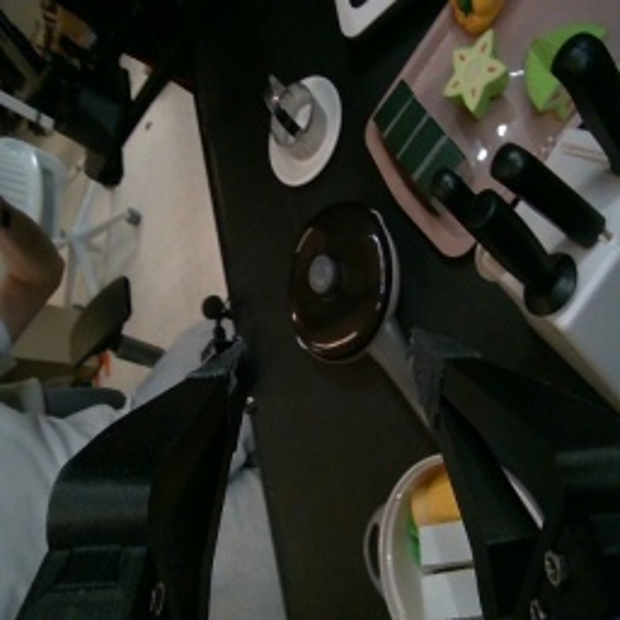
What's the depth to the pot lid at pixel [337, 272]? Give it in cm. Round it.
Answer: ~34 cm.
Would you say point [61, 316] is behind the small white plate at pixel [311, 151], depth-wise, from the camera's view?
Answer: Yes.
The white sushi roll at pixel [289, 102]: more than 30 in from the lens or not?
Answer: No.
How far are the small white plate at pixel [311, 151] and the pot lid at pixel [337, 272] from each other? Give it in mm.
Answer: ~136 mm.
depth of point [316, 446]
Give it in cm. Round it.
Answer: ~39 cm.
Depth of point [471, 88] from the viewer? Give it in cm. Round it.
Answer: ~30 cm.
